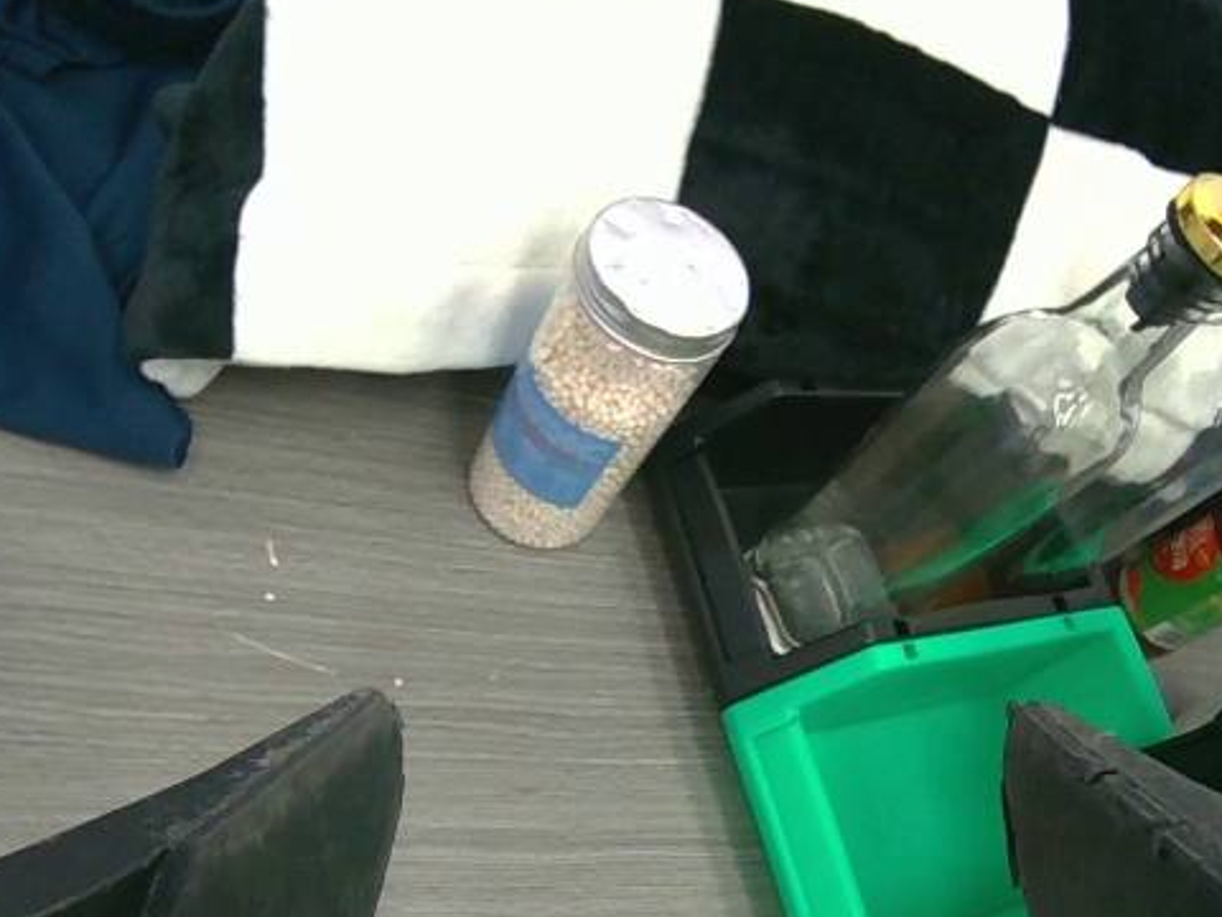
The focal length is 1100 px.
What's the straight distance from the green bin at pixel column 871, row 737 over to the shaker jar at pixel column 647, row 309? Measured point to point, the green bin at pixel column 871, row 737 and the shaker jar at pixel column 647, row 309 are 23.3cm apart.
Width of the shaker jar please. Edge to edge, the shaker jar spans 5.4cm.
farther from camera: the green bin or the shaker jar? Of the green bin and the shaker jar, the more remote from the camera is the green bin.
